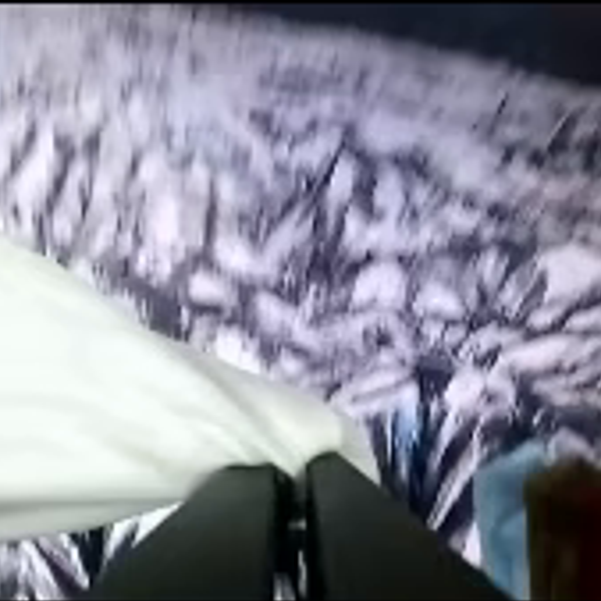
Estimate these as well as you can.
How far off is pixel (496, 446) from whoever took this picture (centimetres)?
Somewhere near 62 centimetres.
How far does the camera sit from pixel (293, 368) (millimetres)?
601 millimetres or so.
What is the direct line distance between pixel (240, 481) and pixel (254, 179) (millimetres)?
Roughly 518 millimetres.
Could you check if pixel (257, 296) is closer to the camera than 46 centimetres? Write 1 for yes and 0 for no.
0
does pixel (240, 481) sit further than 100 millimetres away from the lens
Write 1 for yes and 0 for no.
1
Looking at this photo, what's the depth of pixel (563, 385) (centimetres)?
Roughly 64 centimetres from the viewpoint.
